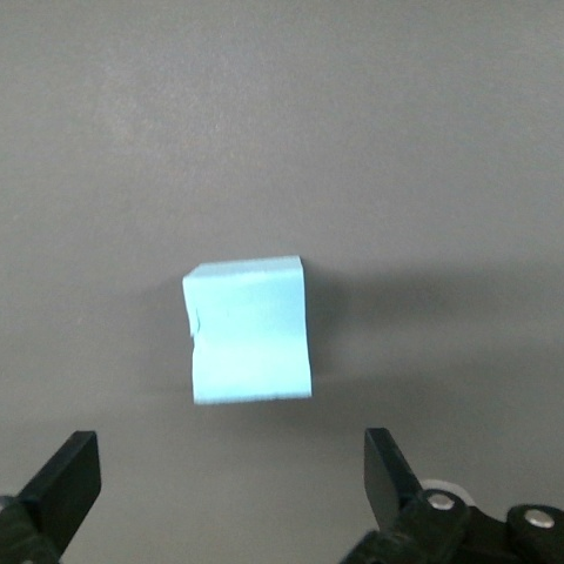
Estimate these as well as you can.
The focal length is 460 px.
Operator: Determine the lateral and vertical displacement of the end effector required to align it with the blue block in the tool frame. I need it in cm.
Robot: right: 0.2, up: 4.9
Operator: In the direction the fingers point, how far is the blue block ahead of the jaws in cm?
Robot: 5.4
